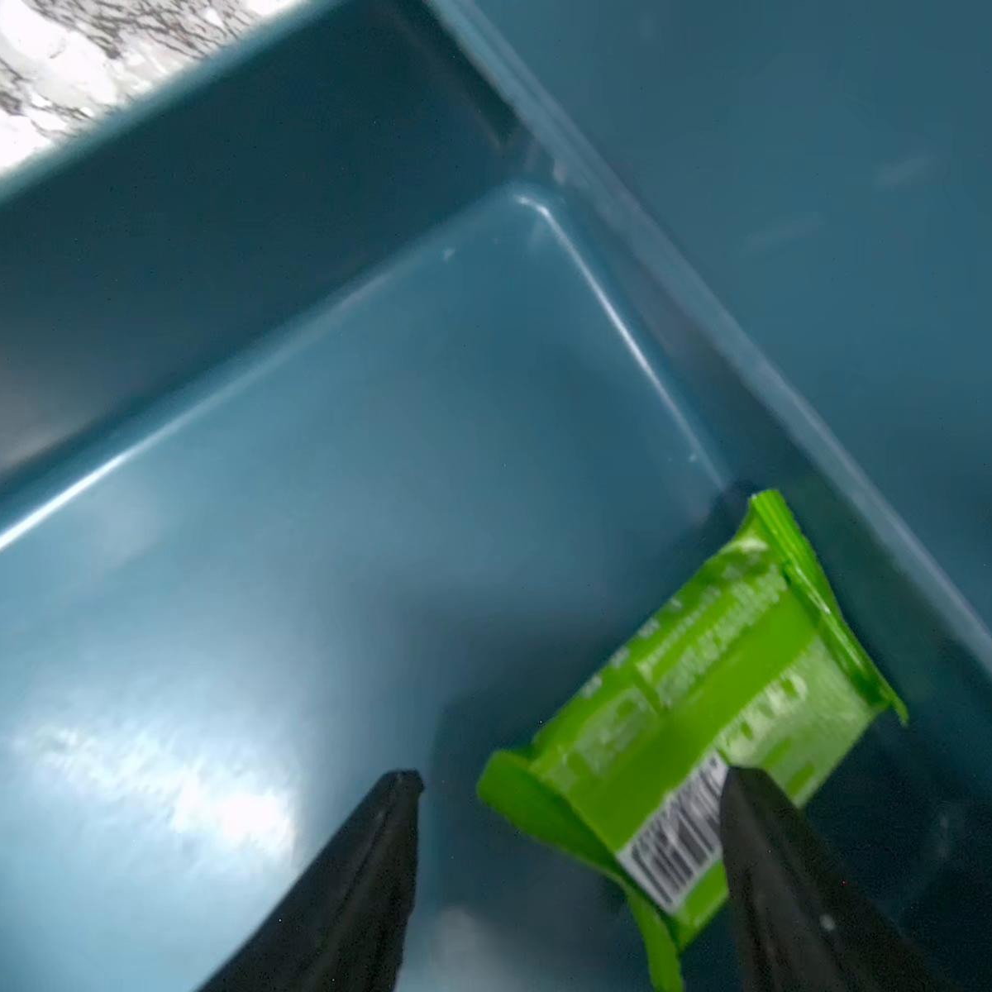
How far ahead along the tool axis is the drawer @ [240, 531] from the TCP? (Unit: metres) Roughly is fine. 0.04 metres
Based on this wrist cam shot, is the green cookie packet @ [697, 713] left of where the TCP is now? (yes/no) no
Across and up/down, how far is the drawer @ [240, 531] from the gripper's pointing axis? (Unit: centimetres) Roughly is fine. left by 7 centimetres, then up by 3 centimetres
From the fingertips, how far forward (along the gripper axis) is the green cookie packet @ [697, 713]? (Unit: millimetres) 17 millimetres
